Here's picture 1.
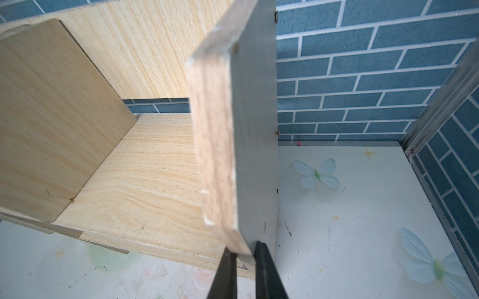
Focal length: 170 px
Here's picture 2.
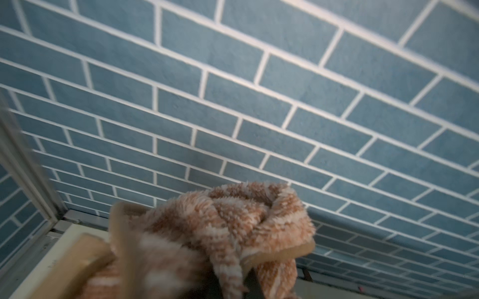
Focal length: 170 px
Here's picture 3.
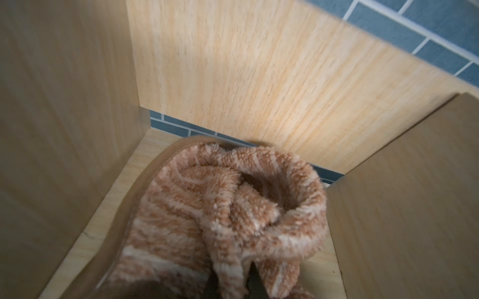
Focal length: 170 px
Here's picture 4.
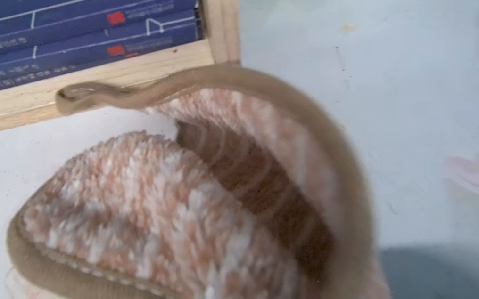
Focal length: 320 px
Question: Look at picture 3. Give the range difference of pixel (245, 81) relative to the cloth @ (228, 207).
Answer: 23 millimeters

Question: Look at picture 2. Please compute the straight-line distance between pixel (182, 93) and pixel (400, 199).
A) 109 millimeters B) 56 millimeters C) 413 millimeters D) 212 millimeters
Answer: C)

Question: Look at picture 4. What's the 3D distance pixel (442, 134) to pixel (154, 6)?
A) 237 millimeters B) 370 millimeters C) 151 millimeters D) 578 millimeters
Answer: A)

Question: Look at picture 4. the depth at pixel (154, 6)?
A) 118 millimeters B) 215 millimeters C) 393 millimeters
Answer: A)

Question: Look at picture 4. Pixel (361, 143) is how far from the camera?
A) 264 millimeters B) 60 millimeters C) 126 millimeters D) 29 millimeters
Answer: A)

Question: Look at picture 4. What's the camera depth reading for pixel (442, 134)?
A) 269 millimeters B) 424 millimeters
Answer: A)

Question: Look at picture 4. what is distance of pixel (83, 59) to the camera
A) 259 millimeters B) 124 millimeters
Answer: B)

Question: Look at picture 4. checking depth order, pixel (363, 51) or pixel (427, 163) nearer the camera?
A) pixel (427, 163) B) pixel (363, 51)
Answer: A)

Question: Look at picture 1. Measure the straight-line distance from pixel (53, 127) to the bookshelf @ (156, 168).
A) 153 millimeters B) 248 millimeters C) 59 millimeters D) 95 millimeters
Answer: D)

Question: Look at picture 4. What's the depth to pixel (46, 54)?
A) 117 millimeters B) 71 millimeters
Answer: A)

